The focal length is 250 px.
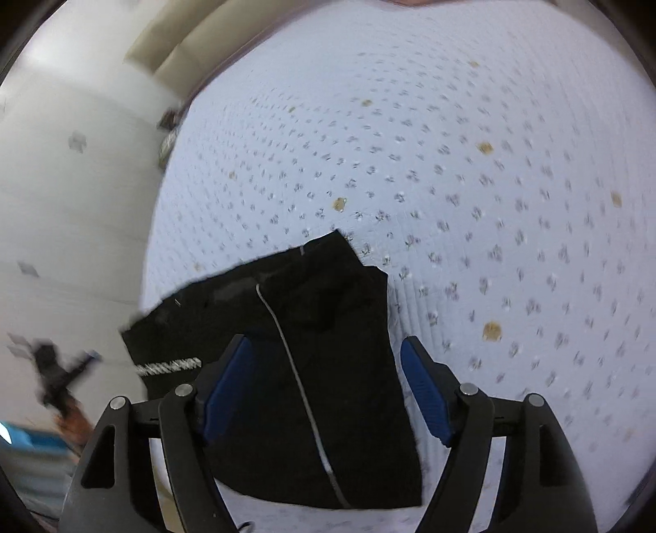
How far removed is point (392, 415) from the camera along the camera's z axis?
9.48 inches

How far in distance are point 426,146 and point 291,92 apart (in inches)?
16.77

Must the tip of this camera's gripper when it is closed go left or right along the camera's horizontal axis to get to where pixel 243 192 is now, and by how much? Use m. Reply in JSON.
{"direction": "left", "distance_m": 0.181}

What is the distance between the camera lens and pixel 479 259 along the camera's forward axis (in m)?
0.252

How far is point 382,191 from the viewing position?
335mm

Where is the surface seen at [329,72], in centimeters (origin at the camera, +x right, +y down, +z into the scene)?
(0.3, -49.0, 47.9)

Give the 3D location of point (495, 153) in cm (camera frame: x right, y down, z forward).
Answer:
(22.7, -16.1, 25.8)

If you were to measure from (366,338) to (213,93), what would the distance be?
125.9 cm

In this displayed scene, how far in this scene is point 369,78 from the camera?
16.04 inches

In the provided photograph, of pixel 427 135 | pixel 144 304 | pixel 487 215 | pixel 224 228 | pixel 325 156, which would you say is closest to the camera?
pixel 487 215

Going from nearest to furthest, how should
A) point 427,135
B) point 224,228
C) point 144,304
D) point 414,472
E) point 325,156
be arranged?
point 414,472, point 427,135, point 325,156, point 224,228, point 144,304

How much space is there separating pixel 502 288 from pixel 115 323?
1.594 metres

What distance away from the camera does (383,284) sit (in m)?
0.287

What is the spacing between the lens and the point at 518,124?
0.795ft

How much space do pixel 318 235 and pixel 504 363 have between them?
0.991ft

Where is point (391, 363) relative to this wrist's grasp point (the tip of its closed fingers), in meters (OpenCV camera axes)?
(0.069, 0.063, 0.131)

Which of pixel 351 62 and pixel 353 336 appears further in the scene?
pixel 351 62

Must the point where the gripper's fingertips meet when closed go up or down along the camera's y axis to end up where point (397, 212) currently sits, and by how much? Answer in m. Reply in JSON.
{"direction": "up", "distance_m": 0.115}

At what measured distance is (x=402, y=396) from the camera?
24.5 cm

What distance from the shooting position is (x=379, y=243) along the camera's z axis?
322mm

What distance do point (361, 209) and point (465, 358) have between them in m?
0.235

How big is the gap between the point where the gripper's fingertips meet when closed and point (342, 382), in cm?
16.1

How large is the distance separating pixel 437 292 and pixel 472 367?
97 millimetres

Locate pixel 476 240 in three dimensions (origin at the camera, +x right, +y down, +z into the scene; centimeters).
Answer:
(17.4, -3.8, 25.8)

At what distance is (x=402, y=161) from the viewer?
1.078 ft

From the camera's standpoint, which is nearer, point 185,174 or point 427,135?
point 427,135

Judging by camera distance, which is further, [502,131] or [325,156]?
[325,156]
